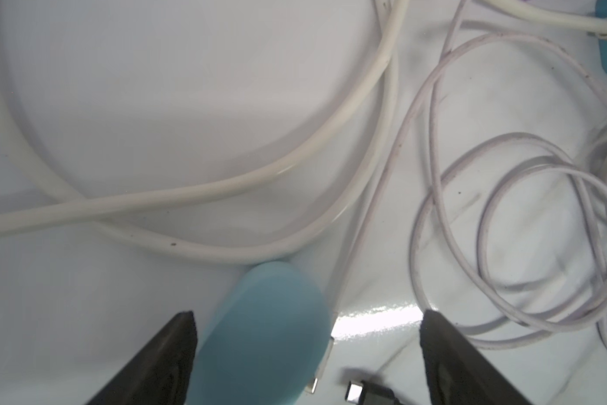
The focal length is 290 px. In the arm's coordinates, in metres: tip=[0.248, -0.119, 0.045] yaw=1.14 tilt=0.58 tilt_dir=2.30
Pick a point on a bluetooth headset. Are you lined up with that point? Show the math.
Bluetooth headset: pixel (258, 344)
Going straight down, the gripper lands at: (306, 321)
Gap right in the image: about -0.017 m
Gap up in the image: about -0.003 m
Image right, in the arm's axes = (cos(yaw), sin(yaw)) = (cos(1.14), sin(1.14)) = (0.418, 0.909)
Image up, in the arm's axes = (-sin(yaw), cos(yaw)) = (-0.909, 0.418)
Move = gap right * image right + gap up * image up = -0.017 * (0.418, 0.909) + (-0.003) * (-0.909, 0.418) = (-0.004, -0.017) m
Target = tip + move = (0.248, -0.119) + (-0.004, -0.017) = (0.244, -0.136) m
Length of the move = sqrt((-0.004)^2 + (-0.017)^2) = 0.017 m
Lined up (within 0.02 m)? 0.017 < 0.02, so yes
